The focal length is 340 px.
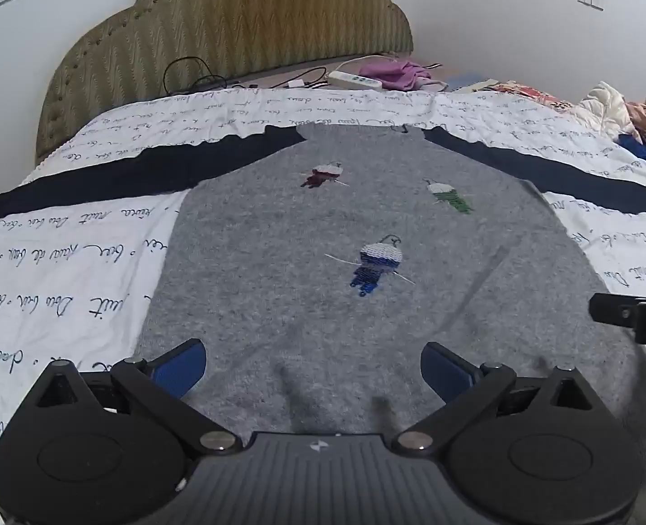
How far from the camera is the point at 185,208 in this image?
32.7cm

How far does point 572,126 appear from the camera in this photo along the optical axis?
58.6 cm

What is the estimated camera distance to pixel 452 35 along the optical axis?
5.534 feet

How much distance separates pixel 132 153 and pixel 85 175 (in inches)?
3.45

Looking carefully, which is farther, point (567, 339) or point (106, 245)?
point (106, 245)

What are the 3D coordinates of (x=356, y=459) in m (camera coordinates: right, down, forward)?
(0.006, 0.037, 0.056)

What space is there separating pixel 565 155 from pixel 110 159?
31.74 inches

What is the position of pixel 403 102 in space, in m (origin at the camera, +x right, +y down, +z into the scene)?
(0.177, -0.351, 0.667)

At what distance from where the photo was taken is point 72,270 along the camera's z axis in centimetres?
25.5

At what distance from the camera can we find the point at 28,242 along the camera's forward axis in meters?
0.284

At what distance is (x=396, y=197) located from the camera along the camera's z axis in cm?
35.2

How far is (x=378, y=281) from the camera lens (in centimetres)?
25.5

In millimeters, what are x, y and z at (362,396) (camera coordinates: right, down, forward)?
(23, 77, 181)

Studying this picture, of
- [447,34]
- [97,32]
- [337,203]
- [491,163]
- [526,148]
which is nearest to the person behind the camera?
[337,203]

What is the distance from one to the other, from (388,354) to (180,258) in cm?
18.5

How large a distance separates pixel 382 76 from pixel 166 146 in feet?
2.720

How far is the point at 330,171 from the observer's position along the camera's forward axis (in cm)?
39.7

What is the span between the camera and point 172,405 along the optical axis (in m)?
0.071

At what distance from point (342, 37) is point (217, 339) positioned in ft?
5.403

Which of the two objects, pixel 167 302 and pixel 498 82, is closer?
pixel 167 302

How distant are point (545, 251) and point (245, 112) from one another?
54.4cm

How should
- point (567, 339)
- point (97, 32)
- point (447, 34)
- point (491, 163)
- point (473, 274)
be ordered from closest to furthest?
point (567, 339) < point (473, 274) < point (491, 163) < point (97, 32) < point (447, 34)

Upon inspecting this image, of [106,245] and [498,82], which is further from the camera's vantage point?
[498,82]
